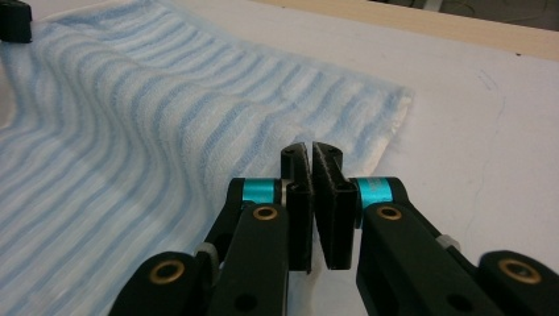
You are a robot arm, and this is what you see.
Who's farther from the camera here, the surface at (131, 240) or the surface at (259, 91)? surface at (259, 91)
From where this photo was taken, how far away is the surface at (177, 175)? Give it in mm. 162
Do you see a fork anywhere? no
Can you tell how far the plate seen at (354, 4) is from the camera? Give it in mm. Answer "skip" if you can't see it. skip
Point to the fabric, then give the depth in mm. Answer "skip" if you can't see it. (164, 112), 162 mm
